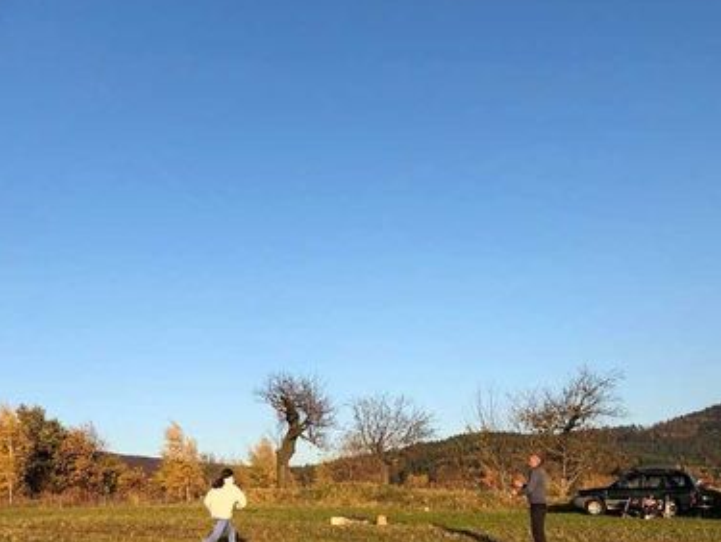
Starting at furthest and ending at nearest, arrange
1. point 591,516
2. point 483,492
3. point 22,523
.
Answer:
point 483,492 > point 591,516 > point 22,523

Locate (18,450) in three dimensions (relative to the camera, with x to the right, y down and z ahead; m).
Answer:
(-32.16, 17.00, 74.03)

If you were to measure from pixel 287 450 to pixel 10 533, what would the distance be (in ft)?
129

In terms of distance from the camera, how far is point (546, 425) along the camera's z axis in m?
62.6

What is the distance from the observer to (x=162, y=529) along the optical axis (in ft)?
80.0

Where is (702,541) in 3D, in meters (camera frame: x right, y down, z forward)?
(9.00, 7.13, 20.68)

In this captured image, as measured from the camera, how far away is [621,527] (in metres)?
25.5

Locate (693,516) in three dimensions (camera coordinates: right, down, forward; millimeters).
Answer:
(14204, 10517, 33649)

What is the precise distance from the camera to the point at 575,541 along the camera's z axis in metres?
20.7

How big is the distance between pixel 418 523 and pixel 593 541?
833 cm

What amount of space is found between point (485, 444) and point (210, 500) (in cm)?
5012

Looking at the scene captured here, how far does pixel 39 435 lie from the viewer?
2993 inches

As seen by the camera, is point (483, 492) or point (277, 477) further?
point (277, 477)

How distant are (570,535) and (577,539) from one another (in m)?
1.25

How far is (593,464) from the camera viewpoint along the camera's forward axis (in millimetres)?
59895

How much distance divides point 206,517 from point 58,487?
53.6 meters

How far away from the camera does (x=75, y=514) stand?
117ft

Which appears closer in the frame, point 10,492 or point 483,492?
point 483,492

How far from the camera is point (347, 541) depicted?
20.5 meters

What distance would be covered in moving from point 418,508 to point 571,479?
24063 millimetres

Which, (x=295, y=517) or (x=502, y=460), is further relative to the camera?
(x=502, y=460)

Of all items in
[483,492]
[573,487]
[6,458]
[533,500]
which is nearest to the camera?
[533,500]

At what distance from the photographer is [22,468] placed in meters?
74.1
